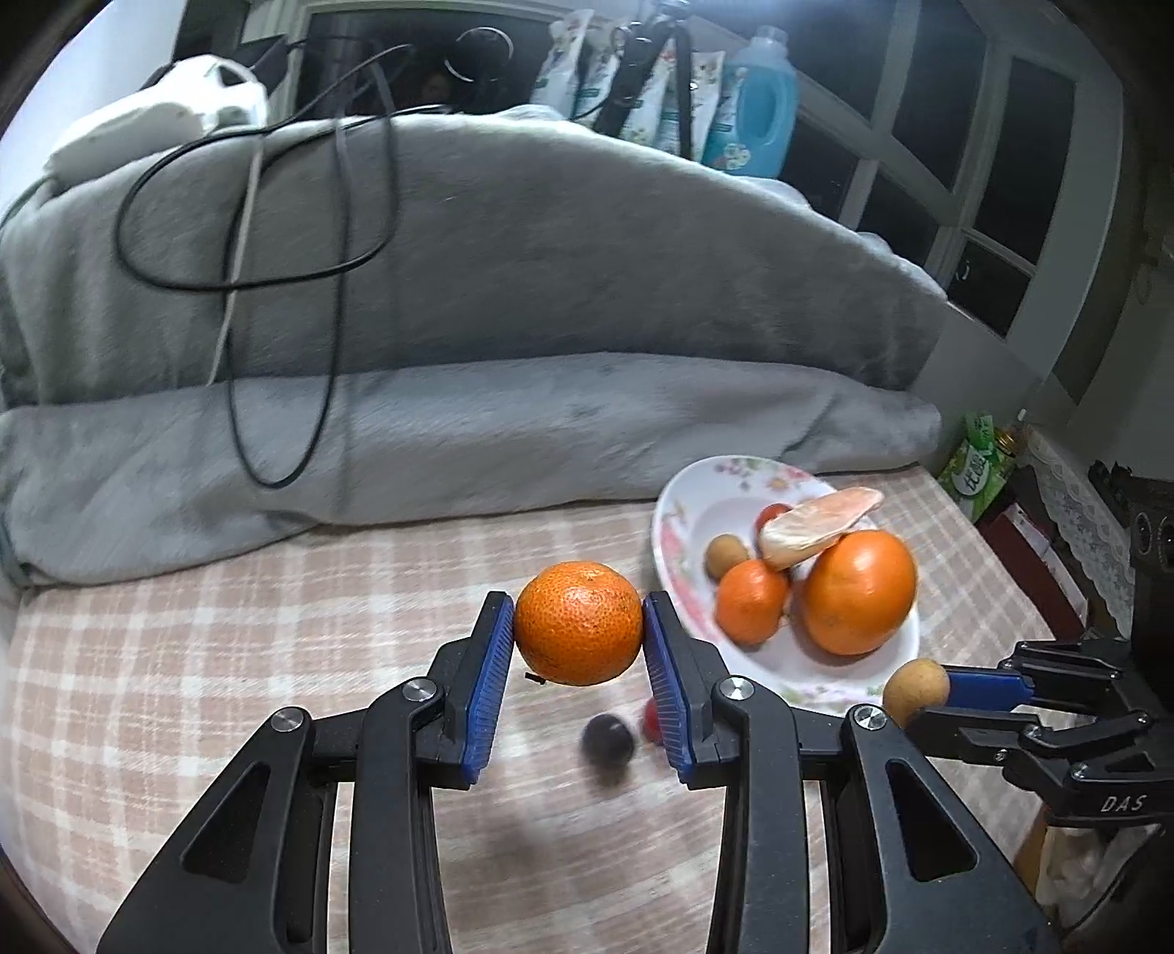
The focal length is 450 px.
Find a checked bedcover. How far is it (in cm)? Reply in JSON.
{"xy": [219, 660], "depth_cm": 14.5}
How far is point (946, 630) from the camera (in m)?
0.245
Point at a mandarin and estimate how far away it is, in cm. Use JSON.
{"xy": [579, 623], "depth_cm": 10.7}
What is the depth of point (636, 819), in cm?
14.4
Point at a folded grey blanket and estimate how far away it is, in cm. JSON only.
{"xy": [513, 293], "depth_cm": 21.9}
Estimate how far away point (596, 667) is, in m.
0.109
